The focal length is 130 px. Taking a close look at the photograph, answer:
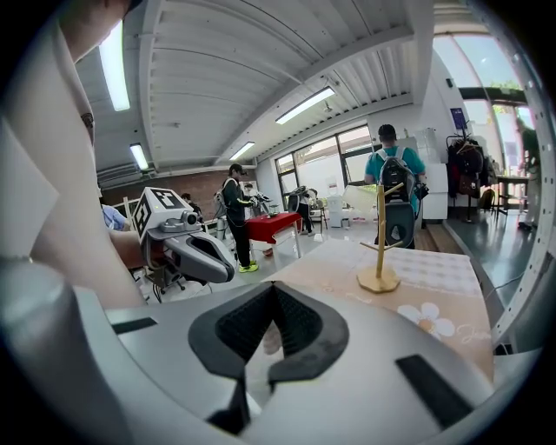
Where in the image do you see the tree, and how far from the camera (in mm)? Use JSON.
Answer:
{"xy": [380, 236], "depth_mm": 372}

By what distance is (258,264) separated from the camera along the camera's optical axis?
7.728 feet

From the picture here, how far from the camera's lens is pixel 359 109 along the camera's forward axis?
2.32 m

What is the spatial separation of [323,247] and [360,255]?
23.6 cm

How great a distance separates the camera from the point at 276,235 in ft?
5.96

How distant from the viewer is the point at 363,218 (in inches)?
118.73

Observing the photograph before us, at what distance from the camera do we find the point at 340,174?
354.6 cm

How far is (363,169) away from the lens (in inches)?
121.64

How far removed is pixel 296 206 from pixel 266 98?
2.29m

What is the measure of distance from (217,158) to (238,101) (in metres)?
2.51

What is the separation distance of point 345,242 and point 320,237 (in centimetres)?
228.5

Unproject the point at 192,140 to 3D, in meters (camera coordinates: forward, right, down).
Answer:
(2.692, -2.106, -2.002)

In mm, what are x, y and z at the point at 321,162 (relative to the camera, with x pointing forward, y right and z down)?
(3878, 1436, -1808)

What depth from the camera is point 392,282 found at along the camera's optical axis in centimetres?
34.3

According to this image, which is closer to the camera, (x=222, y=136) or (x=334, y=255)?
(x=334, y=255)

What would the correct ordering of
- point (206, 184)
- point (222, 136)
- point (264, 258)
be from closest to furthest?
point (264, 258) → point (222, 136) → point (206, 184)

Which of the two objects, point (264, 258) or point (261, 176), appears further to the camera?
point (261, 176)

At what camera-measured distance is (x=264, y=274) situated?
2024 millimetres
